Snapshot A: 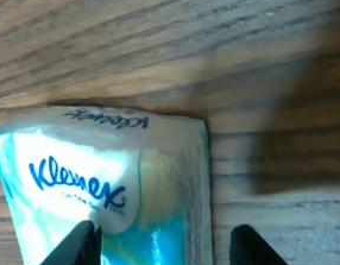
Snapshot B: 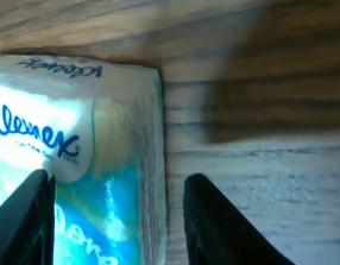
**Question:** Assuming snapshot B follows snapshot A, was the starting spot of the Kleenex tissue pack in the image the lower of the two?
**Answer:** Yes

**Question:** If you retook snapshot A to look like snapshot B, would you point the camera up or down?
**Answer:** Down

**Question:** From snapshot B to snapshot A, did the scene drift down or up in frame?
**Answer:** Down

